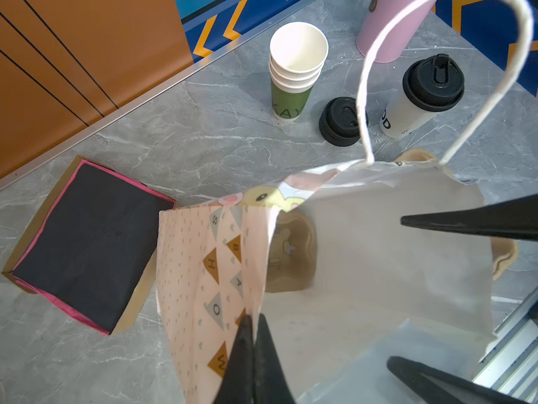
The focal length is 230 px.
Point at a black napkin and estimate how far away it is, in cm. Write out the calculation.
Position in the image: (89, 237)
Opposite edges: (50, 213), (143, 269)
Size in the image = √((143 - 50)² + (269 - 213)²) = 109 px
True size ≈ 18.8 cm
Distance from the camera = focal length × true size / size in the image = 230 × 18.8 / 109 = 39.7 cm
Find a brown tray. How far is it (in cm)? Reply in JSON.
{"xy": [138, 293], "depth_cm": 35.1}
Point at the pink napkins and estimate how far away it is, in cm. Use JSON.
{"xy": [57, 303], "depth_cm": 34.4}
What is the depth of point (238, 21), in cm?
53.2
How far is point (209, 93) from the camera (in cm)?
49.4
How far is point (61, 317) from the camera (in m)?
0.380
